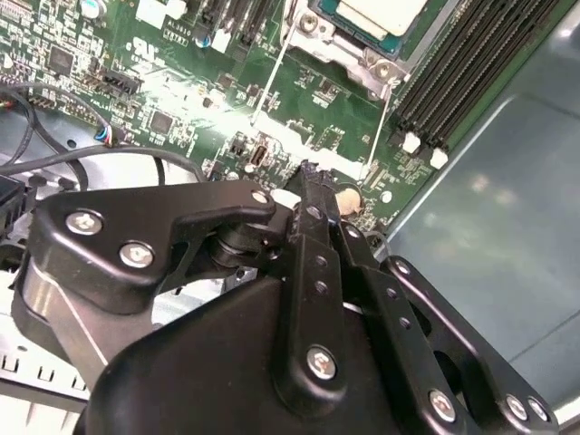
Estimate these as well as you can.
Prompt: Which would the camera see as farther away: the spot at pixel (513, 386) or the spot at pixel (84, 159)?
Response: spot at pixel (84, 159)

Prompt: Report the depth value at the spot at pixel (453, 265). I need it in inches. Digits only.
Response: 7.3

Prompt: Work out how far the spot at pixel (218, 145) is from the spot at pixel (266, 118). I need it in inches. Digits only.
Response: 1.3

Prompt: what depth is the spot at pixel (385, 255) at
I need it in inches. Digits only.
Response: 9.7

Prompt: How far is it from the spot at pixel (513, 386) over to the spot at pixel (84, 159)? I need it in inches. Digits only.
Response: 9.9

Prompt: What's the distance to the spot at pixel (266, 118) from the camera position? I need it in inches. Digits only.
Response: 8.2

